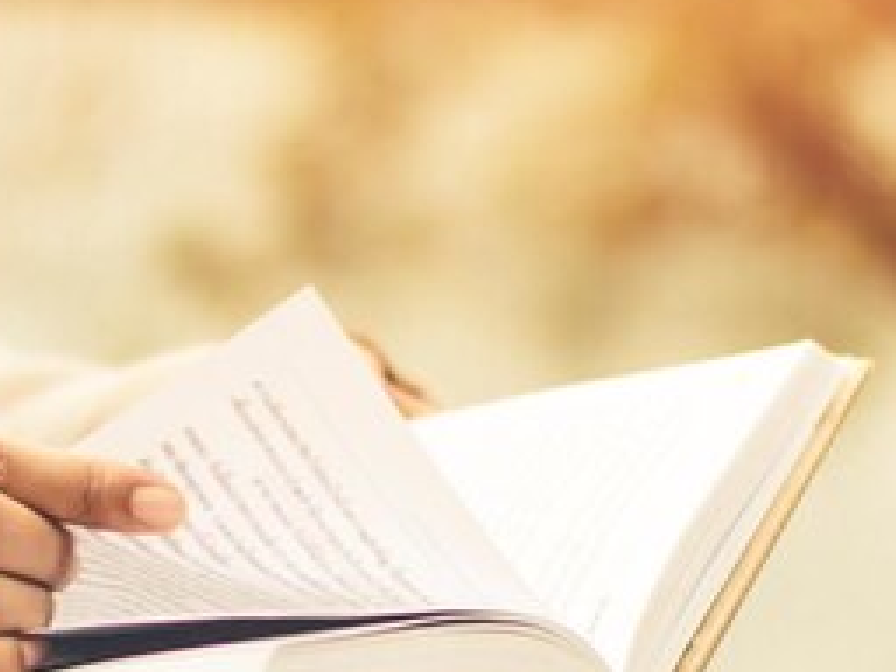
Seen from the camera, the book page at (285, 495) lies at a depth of 890 millimeters.
